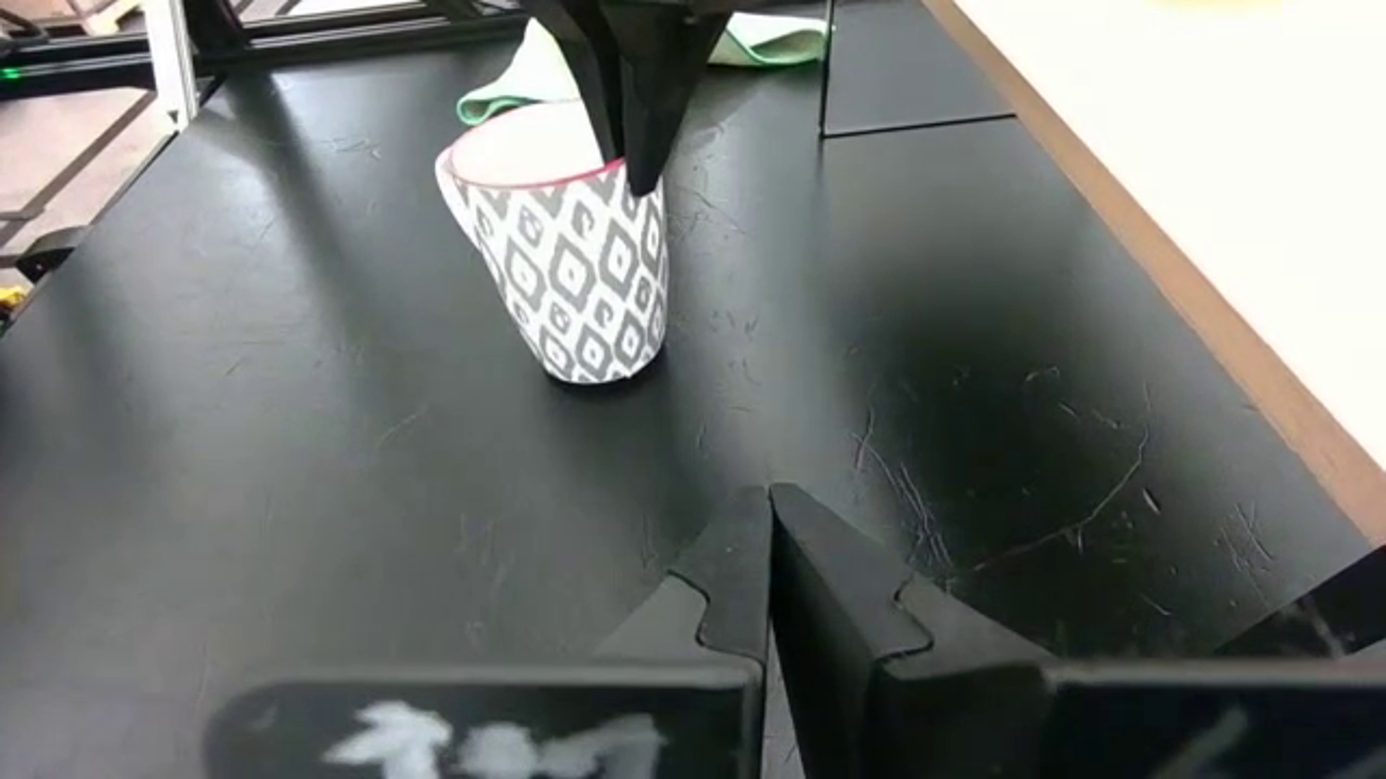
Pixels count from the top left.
**Set the gripper width for the cup @ column 566, row 236: how wide is it (centimetres)? Write numbers in words.**
Eight centimetres.

**Between the green cloth @ column 767, row 42 and the cup @ column 566, row 236, which is further from where the shot was taken?**
The green cloth.

**How long is the cup @ column 566, row 236 in reality (centimetres)? Write numbers in words.**
Thirteen centimetres.

